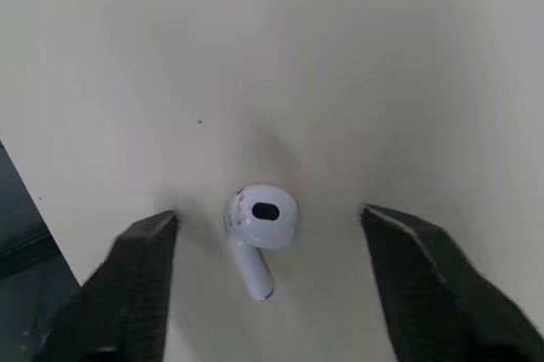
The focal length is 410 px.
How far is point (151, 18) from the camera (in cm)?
9.4
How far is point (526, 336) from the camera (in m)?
0.064
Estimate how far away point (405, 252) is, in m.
0.081
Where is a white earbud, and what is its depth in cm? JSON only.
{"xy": [261, 215], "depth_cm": 9.8}
